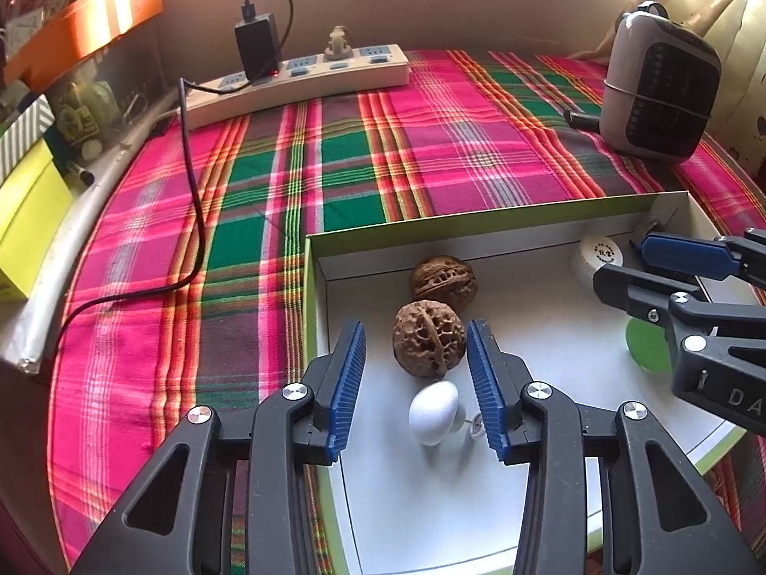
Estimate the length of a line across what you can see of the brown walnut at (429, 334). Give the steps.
Physical size ≈ 3.0 cm
Endpoints: (424, 377), (434, 301)
Size in pixels = √((434 - 424)² + (377 - 301)²) = 77 px
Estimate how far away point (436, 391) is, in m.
0.106
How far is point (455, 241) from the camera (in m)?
0.156
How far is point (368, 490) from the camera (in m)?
0.100
